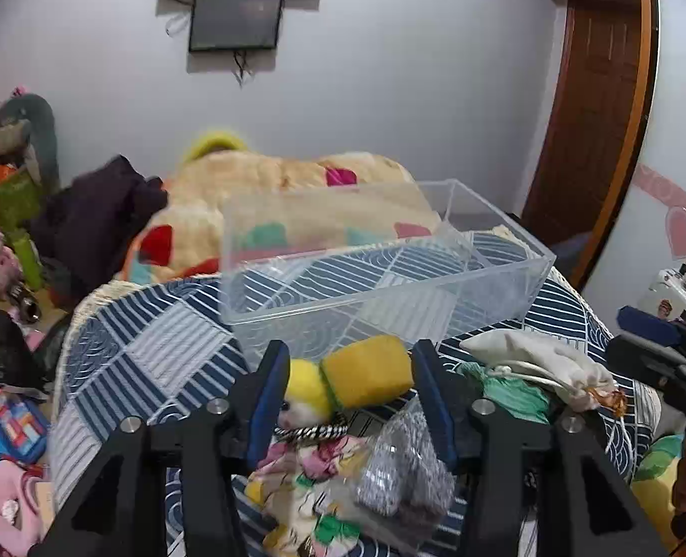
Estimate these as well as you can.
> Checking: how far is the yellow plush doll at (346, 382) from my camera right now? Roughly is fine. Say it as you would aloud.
one hundred fifty-three millimetres
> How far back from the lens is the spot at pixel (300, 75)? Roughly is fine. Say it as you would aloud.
one thousand two hundred six millimetres
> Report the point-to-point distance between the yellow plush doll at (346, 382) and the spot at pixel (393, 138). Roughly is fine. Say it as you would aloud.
one thousand six hundred thirty-eight millimetres
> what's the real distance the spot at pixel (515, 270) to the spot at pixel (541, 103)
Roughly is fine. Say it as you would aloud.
two thousand three hundred twenty-five millimetres
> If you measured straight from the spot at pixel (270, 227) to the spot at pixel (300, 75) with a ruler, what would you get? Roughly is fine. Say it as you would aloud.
one thousand two hundred eighty-three millimetres
